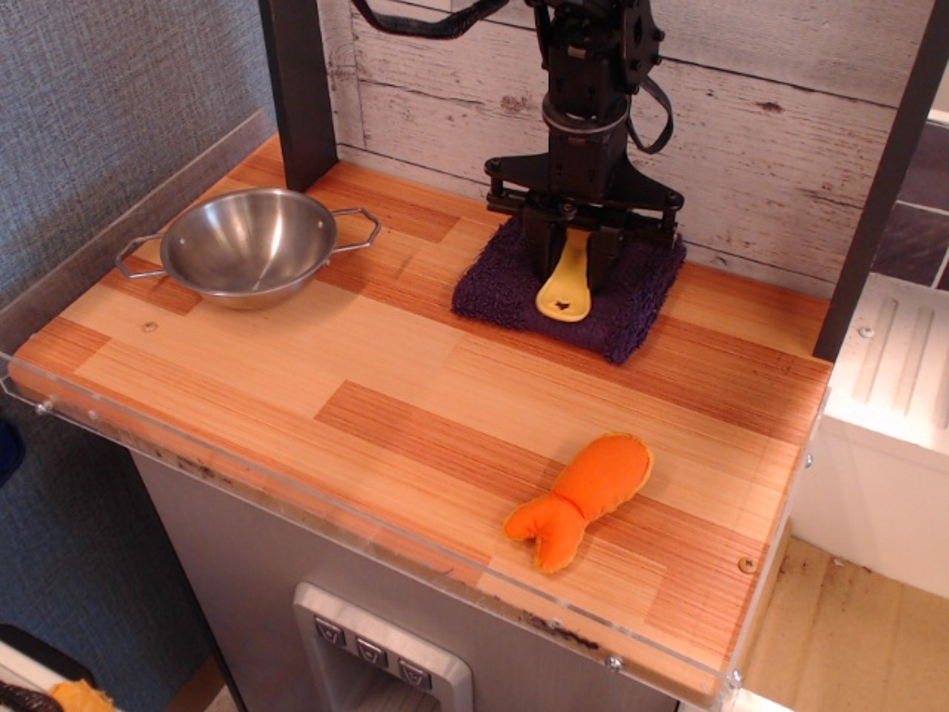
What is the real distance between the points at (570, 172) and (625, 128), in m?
0.040
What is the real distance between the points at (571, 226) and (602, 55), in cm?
10.6
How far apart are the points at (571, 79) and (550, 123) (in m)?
0.023
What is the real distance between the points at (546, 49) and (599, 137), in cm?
4.6
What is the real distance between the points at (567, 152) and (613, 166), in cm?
3.0
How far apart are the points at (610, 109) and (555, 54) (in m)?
0.036
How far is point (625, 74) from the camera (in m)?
0.389
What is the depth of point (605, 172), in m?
0.432
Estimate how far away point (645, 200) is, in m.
0.441
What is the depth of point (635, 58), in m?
0.388
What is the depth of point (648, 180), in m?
0.451
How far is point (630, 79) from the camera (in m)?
0.393
